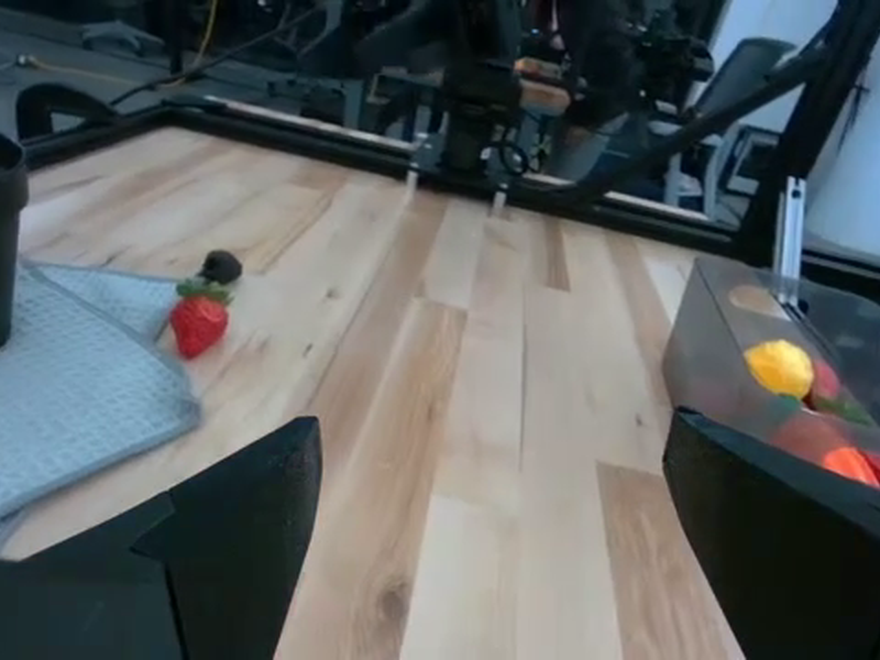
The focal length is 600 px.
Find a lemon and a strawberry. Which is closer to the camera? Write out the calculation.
Lemon: at (778, 358), depth ≈ 39.6 cm
Strawberry: at (198, 319), depth ≈ 35.2 cm
Comparison: 35.2 < 39.6
Closer to the camera: strawberry
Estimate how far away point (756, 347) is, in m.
0.42
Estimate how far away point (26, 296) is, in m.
0.36
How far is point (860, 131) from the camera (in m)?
4.08
